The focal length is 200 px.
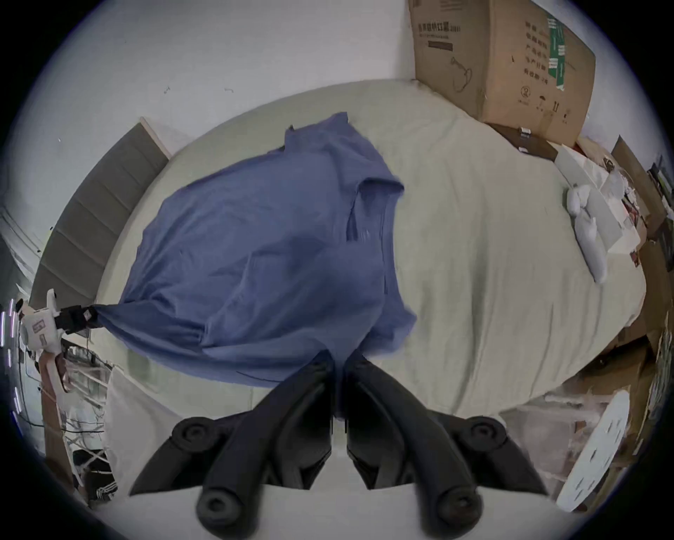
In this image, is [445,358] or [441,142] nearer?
[445,358]

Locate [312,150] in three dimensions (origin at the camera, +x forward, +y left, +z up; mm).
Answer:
(357, 50, 242)

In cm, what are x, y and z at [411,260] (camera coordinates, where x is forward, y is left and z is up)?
(22.1, -8.7, 1.1)

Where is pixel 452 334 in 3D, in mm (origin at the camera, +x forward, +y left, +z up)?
(178, -120, -67)

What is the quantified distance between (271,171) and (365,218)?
0.756 feet

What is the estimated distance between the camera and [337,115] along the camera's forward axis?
411mm

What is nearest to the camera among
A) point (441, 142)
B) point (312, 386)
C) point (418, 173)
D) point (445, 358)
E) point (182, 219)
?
point (312, 386)

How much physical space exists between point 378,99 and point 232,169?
1.644ft

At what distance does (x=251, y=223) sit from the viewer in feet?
0.966

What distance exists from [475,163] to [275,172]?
0.383 metres

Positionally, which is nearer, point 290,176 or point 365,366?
point 365,366

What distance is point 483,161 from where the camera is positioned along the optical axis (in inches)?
11.03

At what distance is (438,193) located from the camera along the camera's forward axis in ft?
0.849

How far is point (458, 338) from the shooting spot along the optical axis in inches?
6.91

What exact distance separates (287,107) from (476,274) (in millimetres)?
842

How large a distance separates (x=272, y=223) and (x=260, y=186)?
11.2 cm

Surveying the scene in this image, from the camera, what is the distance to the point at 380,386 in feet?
0.229

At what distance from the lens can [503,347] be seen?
158 millimetres

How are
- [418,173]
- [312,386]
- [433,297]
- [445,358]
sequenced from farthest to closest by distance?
[418,173] → [433,297] → [445,358] → [312,386]

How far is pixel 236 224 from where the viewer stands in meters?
0.302

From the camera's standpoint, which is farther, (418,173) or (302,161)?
(302,161)

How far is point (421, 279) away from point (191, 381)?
0.330 m

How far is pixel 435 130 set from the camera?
0.342 m
